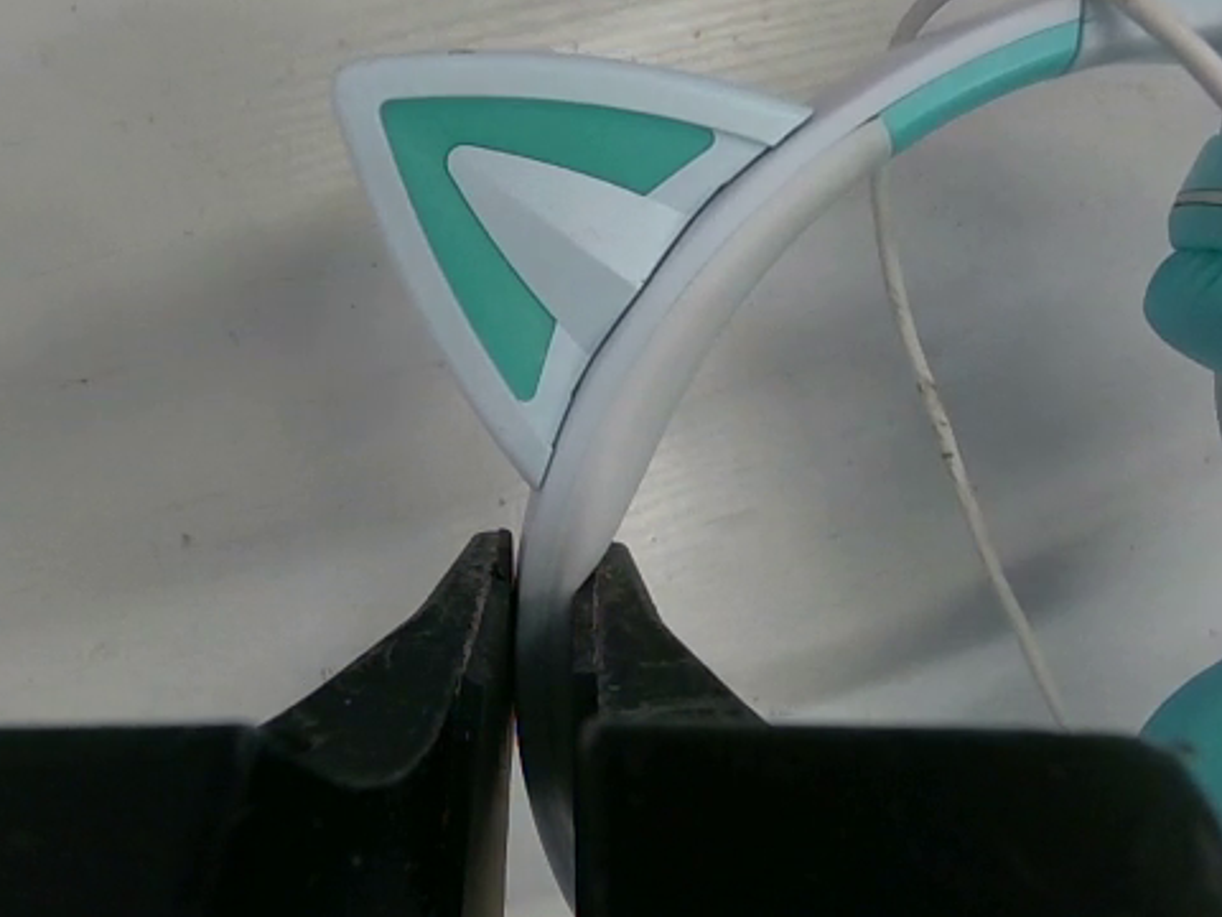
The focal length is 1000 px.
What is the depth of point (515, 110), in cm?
11.3
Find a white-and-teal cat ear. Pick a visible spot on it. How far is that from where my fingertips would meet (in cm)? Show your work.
Where the fingertips would meet: at (555, 563), depth ~ 14.9 cm
White-and-teal cat ear: at (535, 184), depth ~ 11.4 cm
Ahead = object depth - fingertip depth = 11.4 - 14.9 = -3.5 cm
Right of the fingertips ~ -0.1 cm
Down from the fingertips ~ -4.7 cm
Distance = sqrt(ahead**2 + right**2 + down**2) = sqrt((-3.5)**2 + (-0.1)**2 + (-4.7)**2) = 5.9 cm
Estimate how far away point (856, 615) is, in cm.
25.1
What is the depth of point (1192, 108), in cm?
23.5
